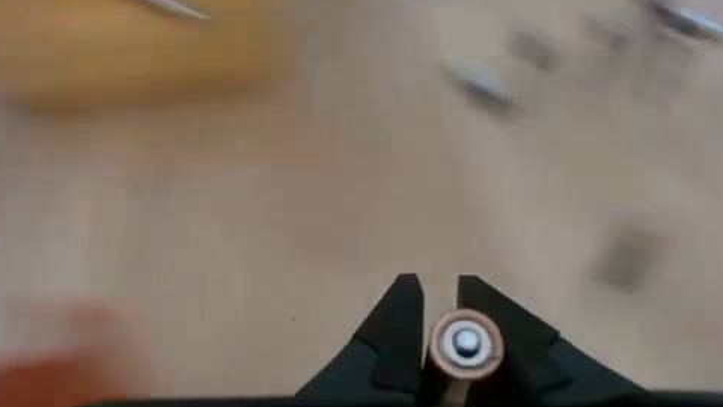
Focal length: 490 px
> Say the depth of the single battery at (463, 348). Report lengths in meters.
0.073 metres
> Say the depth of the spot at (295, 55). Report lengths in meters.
0.331 metres
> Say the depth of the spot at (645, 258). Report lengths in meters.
0.221 metres
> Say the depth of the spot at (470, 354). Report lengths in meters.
0.072 metres
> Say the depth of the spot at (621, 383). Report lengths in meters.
0.059 metres
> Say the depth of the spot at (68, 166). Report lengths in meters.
0.281 metres
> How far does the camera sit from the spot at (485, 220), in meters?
0.240 metres
